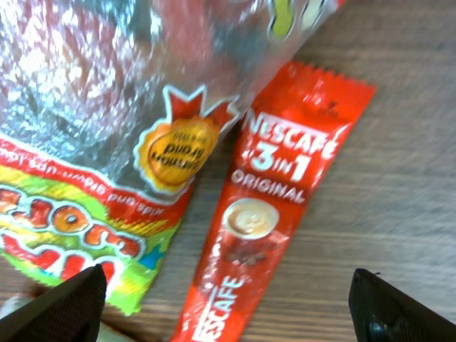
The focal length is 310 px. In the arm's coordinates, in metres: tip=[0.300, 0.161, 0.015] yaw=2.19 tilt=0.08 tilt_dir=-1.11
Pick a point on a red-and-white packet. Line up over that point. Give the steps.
Red-and-white packet: pixel (311, 104)
Going straight down, the gripper lands at: (231, 239)
Gap right in the picture ≈ 0.024 m
Gap up in the picture ≈ 0.051 m
Picture right, in the arm's axes = (cos(yaw), sin(yaw)) = (cos(2.19), sin(2.19)) = (-0.580, 0.814)
Picture up, in the arm's axes = (-sin(yaw), cos(yaw)) = (-0.814, -0.580)
Move = gap right × picture right + gap up × picture up = 0.024 × (-0.580, 0.814) + 0.051 × (-0.814, -0.580) = (-0.055, -0.010) m
New position = tip + move = (0.300, 0.161) + (-0.055, -0.010) = (0.245, 0.151) m
Length of the move = √((-0.055)² + (-0.010)²) = 0.056 m
Lined up before moving (within 0.02 m)? 0.056 ≥ 0.02, so no
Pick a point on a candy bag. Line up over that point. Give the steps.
Candy bag: pixel (45, 155)
Going straight down, the gripper lands at: (231, 239)
Gap right in the picture ≈ -0.046 m
Gap up in the picture ≈ 0.042 m
Picture right, in the arm's axes = (cos(yaw), sin(yaw)) = (cos(2.19), sin(2.19)) = (-0.580, 0.814)
Picture up, in the arm's axes = (-sin(yaw), cos(yaw)) = (-0.814, -0.580)
Move = gap right × picture right + gap up × picture up = -0.046 × (-0.580, 0.814) + 0.042 × (-0.814, -0.580) = (-0.008, -0.062) m
New position = tip + move = (0.300, 0.161) + (-0.008, -0.062) = (0.292, 0.099) m
Length of the move = √((-0.008)² + (-0.062)²) = 0.063 m
Lined up before moving (within 0.02 m)? 0.063 ≥ 0.02, so no
